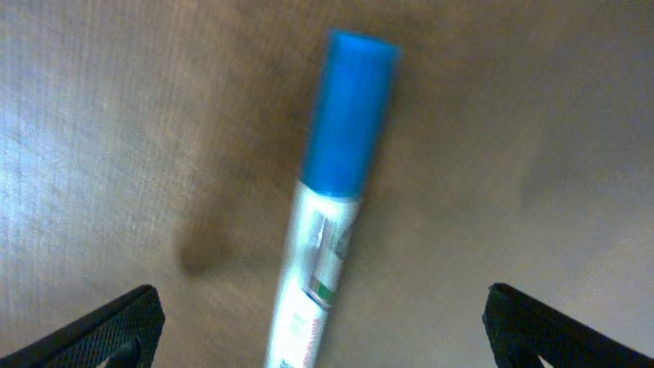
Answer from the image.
1. Estimate the distance from the camera to the point at (165, 199).
~94 millimeters
2. Estimate the distance from the camera to the point at (88, 285).
~102 millimeters
3. Estimate the distance from the camera to the point at (226, 105).
~85 millimeters
4. Estimate the distance from the camera to the point at (370, 32).
~84 millimeters
5. Estimate the distance from the camera to the point at (536, 167).
~118 millimeters
6. Estimate the distance from the camera to the point at (314, 145).
~86 millimeters
